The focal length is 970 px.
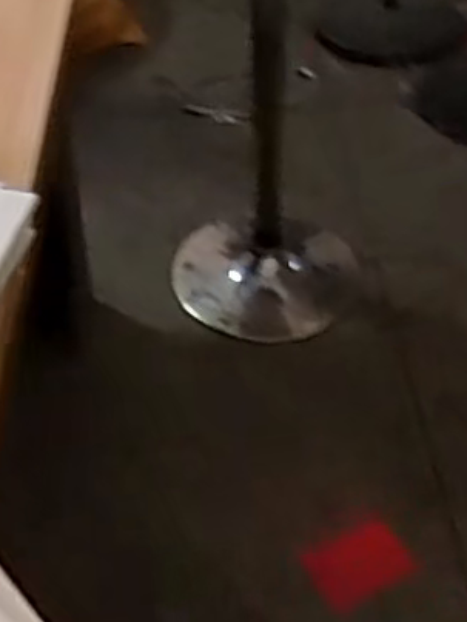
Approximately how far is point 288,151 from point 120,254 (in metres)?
0.550

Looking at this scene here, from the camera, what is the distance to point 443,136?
257.3 centimetres

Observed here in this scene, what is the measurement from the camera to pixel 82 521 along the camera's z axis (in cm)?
159.5

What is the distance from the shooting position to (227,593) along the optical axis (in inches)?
62.96

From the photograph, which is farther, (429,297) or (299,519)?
(429,297)

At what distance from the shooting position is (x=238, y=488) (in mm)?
1730

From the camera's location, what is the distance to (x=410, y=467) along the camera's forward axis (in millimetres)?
1832

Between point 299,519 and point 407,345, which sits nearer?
point 299,519

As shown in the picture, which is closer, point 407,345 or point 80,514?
point 80,514

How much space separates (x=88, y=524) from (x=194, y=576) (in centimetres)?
18.8

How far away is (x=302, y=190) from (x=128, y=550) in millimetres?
957

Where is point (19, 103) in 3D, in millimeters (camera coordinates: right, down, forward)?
(-239, -231, 1059)

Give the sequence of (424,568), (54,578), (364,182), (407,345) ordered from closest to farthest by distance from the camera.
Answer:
1. (54,578)
2. (424,568)
3. (407,345)
4. (364,182)

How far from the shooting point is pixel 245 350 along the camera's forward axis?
1.950 m

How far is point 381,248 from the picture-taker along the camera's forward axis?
2.145m

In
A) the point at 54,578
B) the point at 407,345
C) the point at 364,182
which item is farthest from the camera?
the point at 364,182

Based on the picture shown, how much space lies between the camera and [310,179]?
222.3 centimetres

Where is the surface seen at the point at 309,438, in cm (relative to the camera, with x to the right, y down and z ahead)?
(13.9, 23.2, 183.6)

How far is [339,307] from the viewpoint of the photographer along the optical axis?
202.2cm

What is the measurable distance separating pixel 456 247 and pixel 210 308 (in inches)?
22.85

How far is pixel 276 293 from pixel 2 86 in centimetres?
98.4

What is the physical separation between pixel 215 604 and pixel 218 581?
35 mm

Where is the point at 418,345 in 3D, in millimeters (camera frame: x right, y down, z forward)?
(378, 68, 2010)
